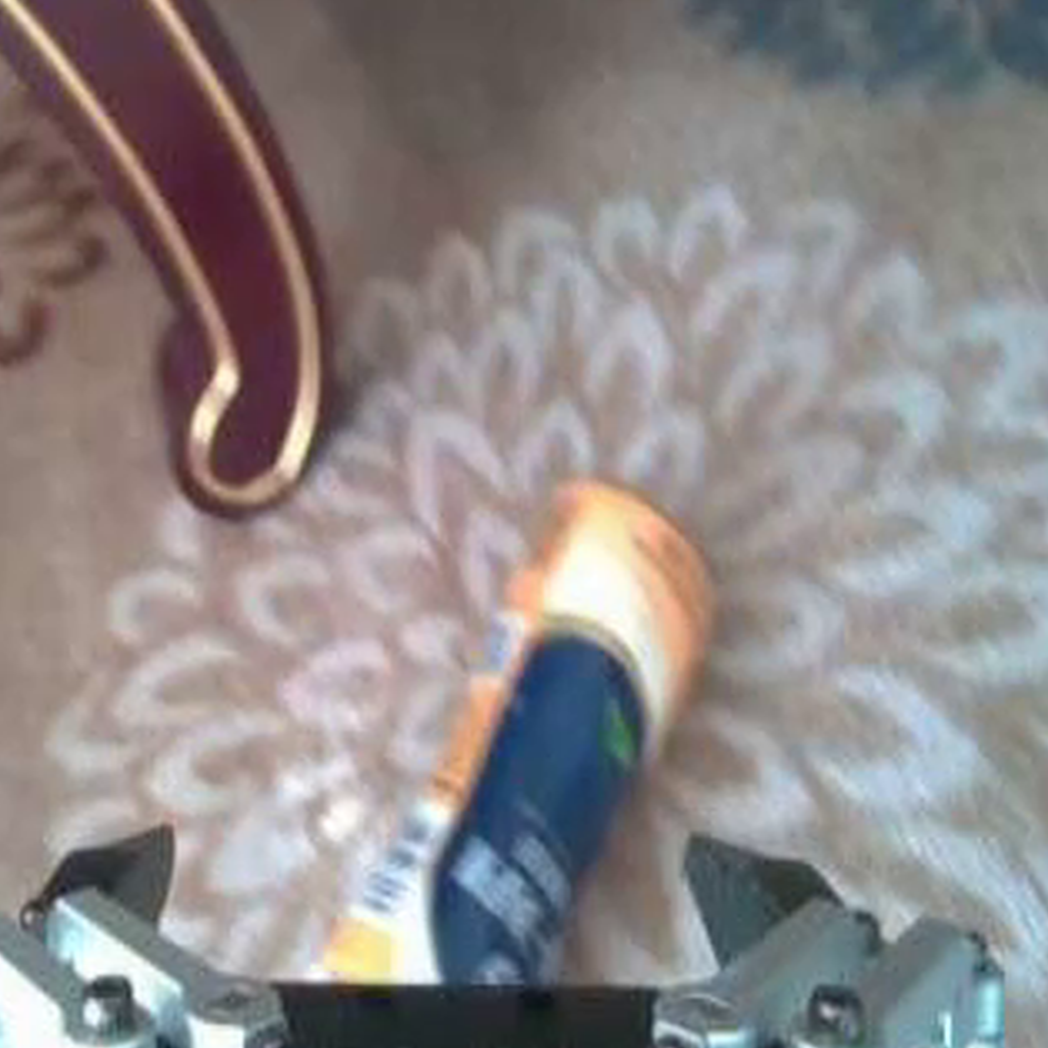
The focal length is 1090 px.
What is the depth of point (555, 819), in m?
0.322
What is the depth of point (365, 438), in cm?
51.3
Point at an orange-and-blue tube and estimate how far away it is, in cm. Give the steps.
Location: (549, 725)
Edge pixels: (453, 724), (619, 809)
Apparent span = √((619 - 453)² + (809 - 724)²) = 186 px
Real span ≈ 5.5 cm
Distance = focal length × real span / apparent span = 1090 × 5.5 / 186 = 32.2 cm
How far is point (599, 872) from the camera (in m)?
0.359
